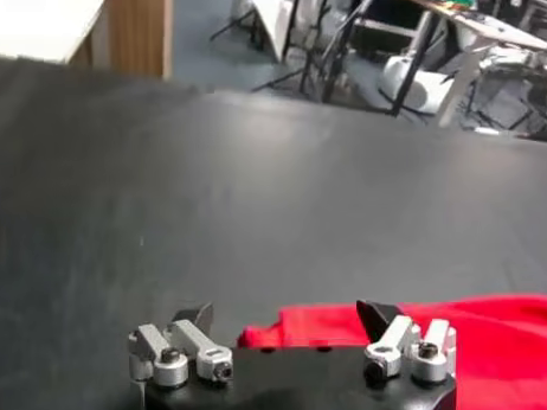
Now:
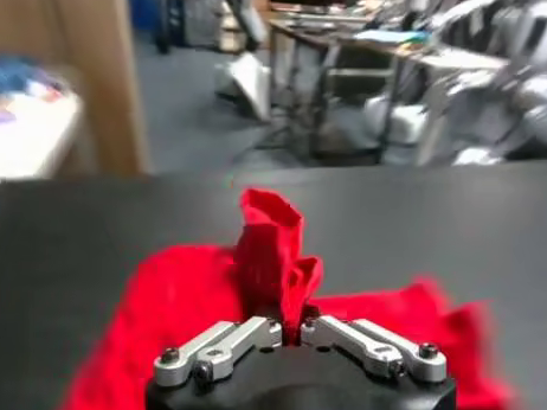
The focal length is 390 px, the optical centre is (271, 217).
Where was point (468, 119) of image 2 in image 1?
[483, 99]
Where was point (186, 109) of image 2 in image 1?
[199, 31]
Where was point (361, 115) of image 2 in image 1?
[380, 72]
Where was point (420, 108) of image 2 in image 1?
[442, 76]
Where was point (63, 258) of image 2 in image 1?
[103, 154]
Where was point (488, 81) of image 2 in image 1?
[524, 59]
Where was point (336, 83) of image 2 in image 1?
[356, 34]
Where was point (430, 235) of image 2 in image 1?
[482, 200]
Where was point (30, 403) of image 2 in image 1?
[78, 301]
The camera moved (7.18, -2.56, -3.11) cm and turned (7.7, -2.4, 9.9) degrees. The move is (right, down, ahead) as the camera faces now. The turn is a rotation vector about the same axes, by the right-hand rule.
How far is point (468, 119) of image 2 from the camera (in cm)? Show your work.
In image 1: (483, 99)
Lens distortion: small
With the camera's turn undone = (483, 99) rotated by (-7.7, 2.4, -9.9) degrees = (477, 117)
Shift in x = 477 - 468 = 9 px, too small to triangulate
Estimated depth ~ 343.5 cm
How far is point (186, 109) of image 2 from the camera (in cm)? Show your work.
In image 1: (199, 31)
Lens distortion: small
With the camera's turn undone = (199, 31) rotated by (-7.7, 2.4, -9.9) degrees = (194, 105)
Shift in x = 194 - 186 = 8 px, too small to triangulate
Estimated depth ~ 335.3 cm
